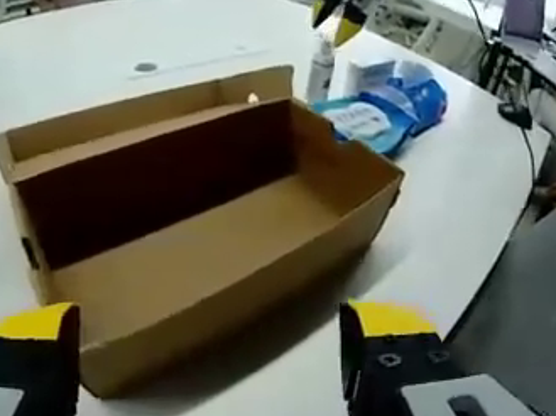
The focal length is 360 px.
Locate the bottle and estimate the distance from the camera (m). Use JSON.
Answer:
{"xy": [320, 66], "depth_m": 0.474}

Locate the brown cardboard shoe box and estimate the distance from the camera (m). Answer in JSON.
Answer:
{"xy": [217, 213], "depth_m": 0.354}

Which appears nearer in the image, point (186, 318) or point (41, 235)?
point (186, 318)

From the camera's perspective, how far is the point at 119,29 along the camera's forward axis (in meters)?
0.699

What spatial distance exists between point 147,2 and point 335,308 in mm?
1019

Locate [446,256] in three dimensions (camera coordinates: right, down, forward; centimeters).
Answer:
(18.8, 5.8, 36.4)

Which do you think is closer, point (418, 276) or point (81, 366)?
point (81, 366)

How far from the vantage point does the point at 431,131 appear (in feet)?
1.819

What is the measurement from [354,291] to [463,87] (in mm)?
672

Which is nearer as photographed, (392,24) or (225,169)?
(225,169)

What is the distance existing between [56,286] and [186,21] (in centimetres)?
76.2

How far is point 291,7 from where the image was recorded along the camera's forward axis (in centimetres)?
101.8

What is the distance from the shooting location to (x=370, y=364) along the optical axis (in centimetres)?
8.8

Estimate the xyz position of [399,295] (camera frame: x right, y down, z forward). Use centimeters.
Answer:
(11.7, 8.5, 32.2)

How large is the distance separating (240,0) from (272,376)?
3.572ft

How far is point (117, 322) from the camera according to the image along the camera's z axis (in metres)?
0.252

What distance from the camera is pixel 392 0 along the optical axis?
3.333 meters

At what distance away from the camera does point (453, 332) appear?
0.303m

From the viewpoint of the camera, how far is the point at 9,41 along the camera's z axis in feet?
1.998
